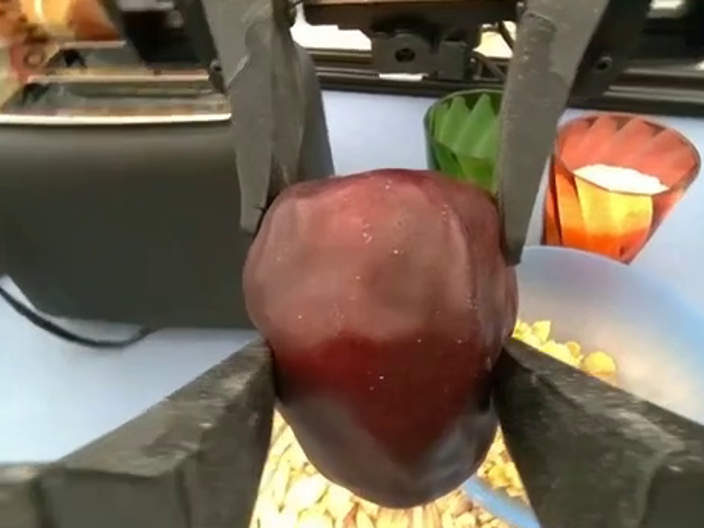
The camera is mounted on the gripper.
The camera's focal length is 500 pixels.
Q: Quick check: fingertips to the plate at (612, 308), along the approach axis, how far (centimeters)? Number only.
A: 18.6
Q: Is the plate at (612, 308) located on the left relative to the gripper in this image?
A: Nope
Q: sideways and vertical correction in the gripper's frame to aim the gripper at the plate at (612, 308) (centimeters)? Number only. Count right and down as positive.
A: 15.5, 6.8
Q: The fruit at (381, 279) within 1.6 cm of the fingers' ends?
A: Nope
